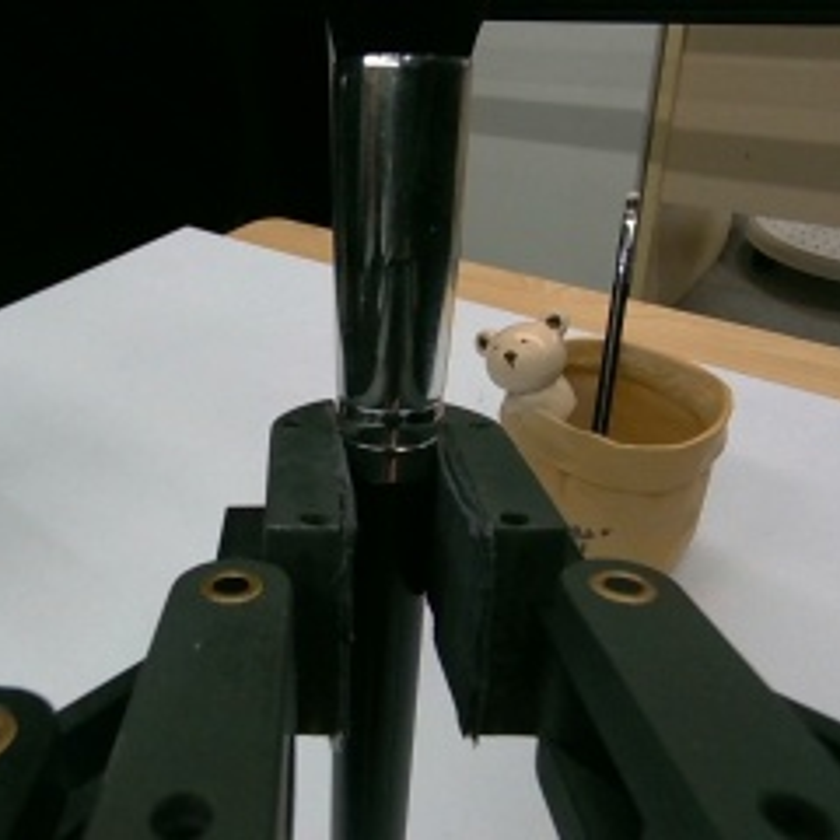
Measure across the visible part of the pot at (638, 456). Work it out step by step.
Actual size ≈ 7.4 cm
Edge pixels: (500, 409), (708, 482)
Size in the image = √((708 − 500)² + (482 − 409)²) = 220 px
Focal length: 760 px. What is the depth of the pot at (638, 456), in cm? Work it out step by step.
Distance from the camera = focal length × actual size / size in the image = 760 × 7.4 / 220 = 25.6 cm
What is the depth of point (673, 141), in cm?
134.9
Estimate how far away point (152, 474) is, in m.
0.382
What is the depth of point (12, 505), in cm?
37.0
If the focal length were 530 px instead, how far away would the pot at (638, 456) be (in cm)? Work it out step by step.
Distance from the camera = focal length × actual size / size in the image = 530 × 7.4 / 220 = 17.8 cm
